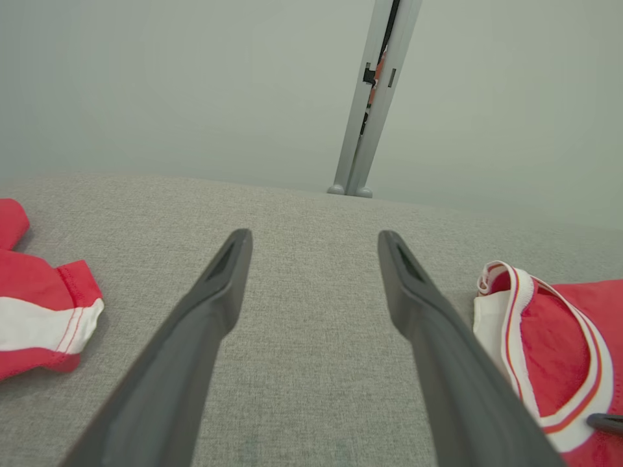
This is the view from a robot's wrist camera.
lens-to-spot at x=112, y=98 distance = 58.6 cm
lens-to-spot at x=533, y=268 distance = 33.9 cm
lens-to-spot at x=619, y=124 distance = 70.6 cm
